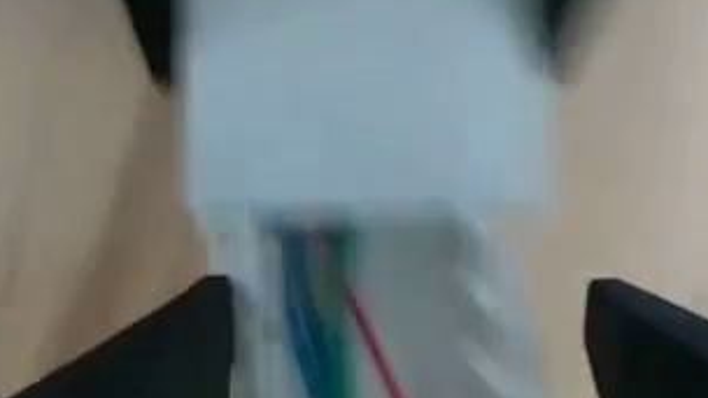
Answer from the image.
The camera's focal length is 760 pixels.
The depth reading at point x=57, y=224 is 14 centimetres.
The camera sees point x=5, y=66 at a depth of 14 centimetres.
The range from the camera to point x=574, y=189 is 17 centimetres.
